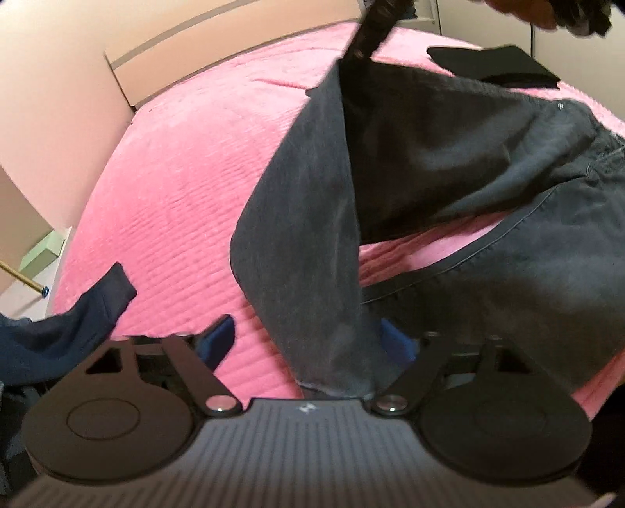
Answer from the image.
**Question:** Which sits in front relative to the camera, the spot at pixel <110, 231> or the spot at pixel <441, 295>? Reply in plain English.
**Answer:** The spot at pixel <441, 295> is closer to the camera.

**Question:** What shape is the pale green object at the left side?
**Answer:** box-shaped

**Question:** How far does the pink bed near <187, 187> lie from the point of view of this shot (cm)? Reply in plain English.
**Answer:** Close to 48.4 centimeters.

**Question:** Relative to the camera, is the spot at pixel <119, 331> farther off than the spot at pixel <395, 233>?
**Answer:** Yes

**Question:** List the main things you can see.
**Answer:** bed, pink cover, dark trousers, headboard, other dark clothing, grippers, green box

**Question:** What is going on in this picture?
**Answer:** A pair of dark trousers is being lifted by a black gripper over a bed with a pink quilted cover, with other dark clothes nearby.

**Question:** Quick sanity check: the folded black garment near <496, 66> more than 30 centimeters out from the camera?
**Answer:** Yes

